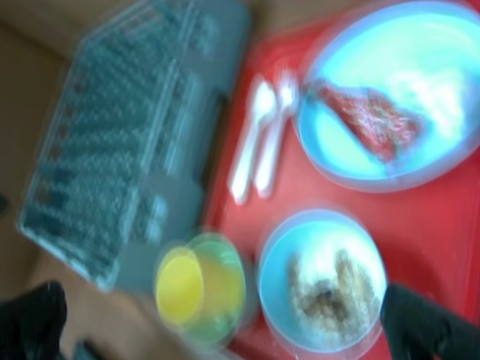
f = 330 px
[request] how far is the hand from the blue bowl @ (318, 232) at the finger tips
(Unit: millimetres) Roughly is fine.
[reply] 250 mm.
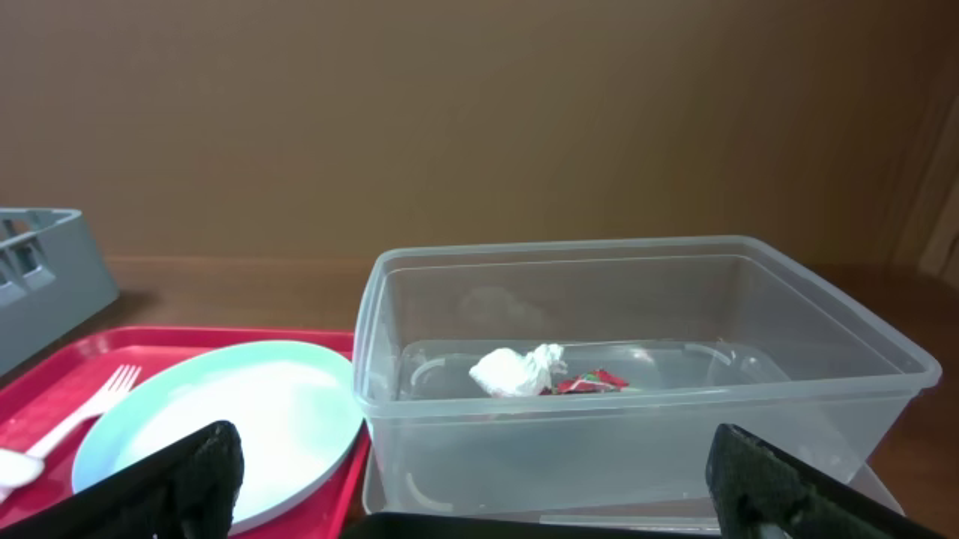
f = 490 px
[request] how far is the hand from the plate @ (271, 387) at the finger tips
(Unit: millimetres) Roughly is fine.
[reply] 340 mm.
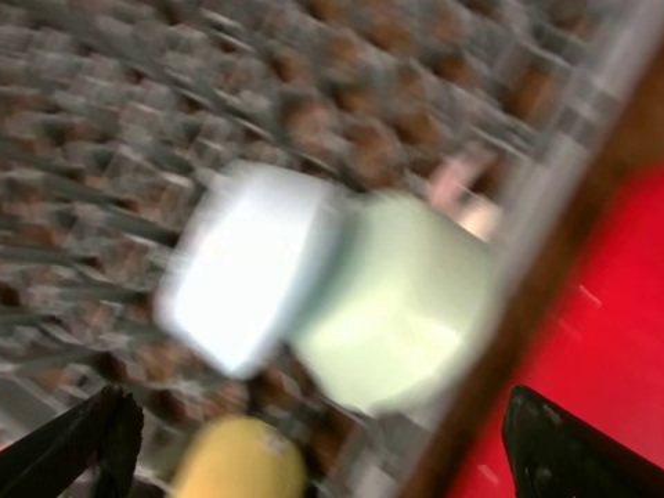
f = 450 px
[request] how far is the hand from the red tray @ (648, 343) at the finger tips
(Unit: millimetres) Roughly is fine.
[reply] 300 mm.
